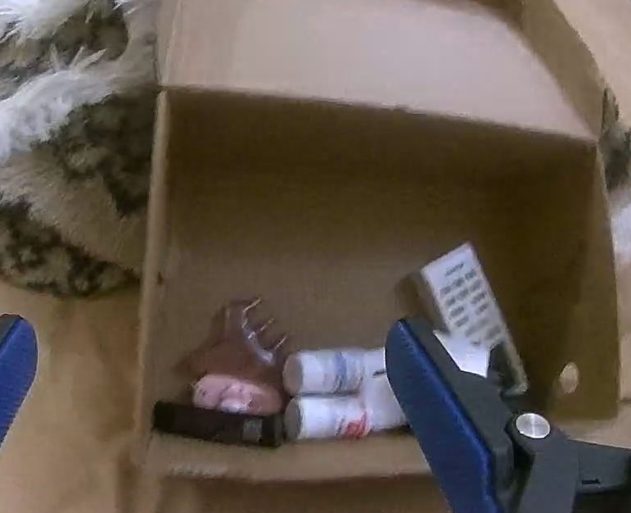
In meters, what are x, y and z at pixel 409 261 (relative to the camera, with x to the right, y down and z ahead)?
(0.067, 0.005, 0.357)

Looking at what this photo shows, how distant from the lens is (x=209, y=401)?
0.953 feet

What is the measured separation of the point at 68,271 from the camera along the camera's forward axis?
0.304 meters

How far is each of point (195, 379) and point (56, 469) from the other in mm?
104

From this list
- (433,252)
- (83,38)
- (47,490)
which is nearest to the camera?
(47,490)

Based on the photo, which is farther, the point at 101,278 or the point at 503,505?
the point at 101,278

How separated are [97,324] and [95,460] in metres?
0.093

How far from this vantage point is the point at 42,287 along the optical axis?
30.5 cm

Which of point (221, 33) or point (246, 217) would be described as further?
point (246, 217)

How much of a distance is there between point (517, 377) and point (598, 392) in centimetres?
6.6

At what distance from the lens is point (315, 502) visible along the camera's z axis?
0.284 meters

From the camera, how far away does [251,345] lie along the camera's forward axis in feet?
1.013

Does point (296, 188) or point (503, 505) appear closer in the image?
point (503, 505)

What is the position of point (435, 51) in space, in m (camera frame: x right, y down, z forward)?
(0.084, -0.130, 0.307)

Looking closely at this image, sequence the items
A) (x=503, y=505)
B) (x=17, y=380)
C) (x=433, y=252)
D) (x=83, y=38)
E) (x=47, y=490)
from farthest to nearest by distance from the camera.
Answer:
(x=433, y=252) → (x=83, y=38) → (x=47, y=490) → (x=17, y=380) → (x=503, y=505)

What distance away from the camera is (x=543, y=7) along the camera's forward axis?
349mm

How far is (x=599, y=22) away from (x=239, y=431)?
1007 millimetres

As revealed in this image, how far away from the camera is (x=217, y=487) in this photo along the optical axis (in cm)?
27.5

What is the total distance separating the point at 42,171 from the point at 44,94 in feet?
0.162

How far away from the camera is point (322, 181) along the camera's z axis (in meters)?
0.352

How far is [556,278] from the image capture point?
0.343 meters

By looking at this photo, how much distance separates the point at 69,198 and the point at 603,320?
0.349 m

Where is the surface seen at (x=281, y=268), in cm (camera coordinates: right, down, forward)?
(-2.3, 0.8, 33.3)
